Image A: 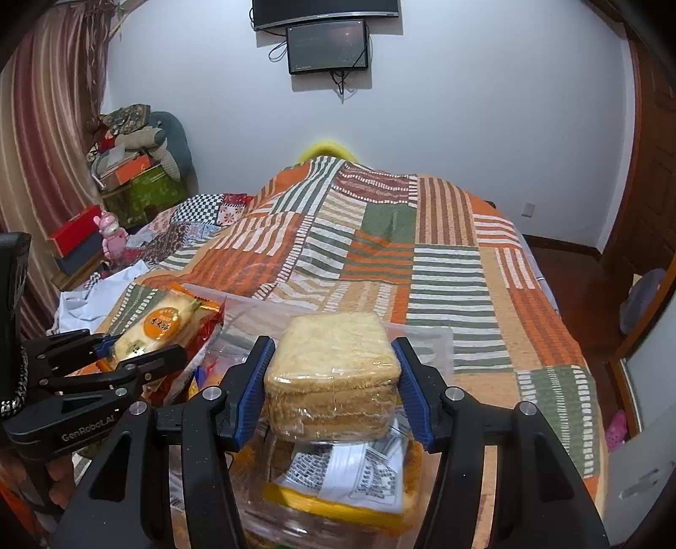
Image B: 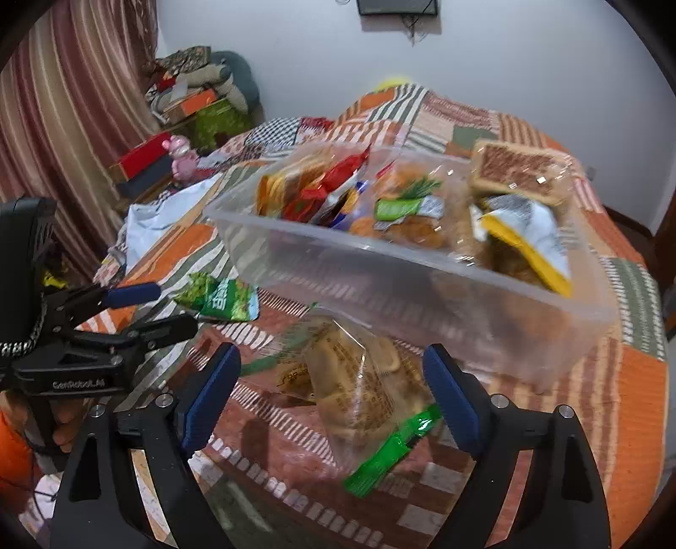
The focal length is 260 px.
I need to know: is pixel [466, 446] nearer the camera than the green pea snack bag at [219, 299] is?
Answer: yep
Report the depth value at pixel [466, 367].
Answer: 0.141 m
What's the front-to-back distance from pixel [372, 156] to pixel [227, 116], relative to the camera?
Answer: 1.039 m
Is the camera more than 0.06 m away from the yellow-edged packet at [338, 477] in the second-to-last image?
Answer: yep
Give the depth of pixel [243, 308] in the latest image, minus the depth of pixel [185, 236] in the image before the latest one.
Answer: -0.664 m
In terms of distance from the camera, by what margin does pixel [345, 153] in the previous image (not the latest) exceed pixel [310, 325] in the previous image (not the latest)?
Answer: 1.171 m
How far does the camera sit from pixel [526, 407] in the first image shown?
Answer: 0.060 m
